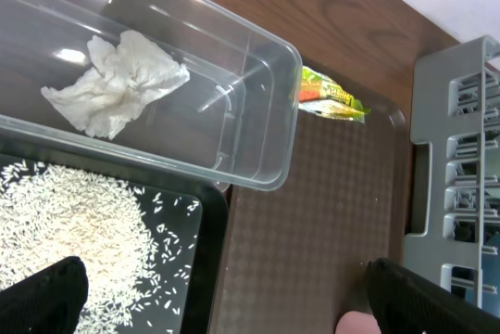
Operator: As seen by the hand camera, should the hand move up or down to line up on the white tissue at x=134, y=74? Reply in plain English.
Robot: Head up to aim at the white tissue at x=134, y=74.
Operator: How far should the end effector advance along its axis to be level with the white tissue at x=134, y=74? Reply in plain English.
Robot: Approx. 21.0cm.
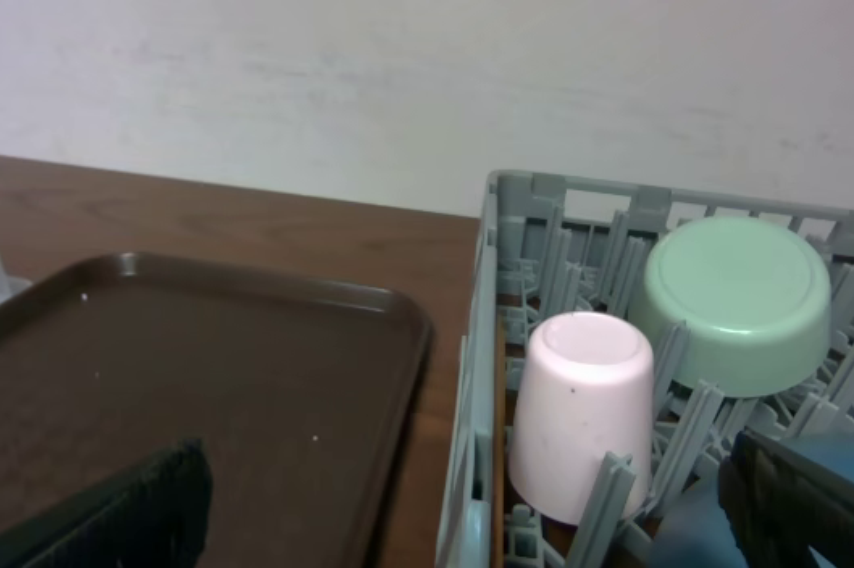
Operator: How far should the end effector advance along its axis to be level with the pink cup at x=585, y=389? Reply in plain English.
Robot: Approx. 11.5cm.
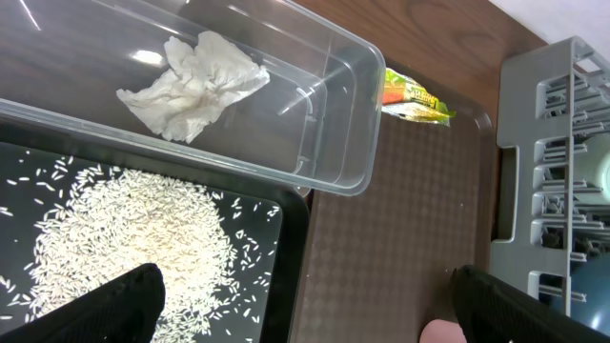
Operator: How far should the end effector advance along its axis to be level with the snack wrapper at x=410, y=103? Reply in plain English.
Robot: Approx. 32.7cm.
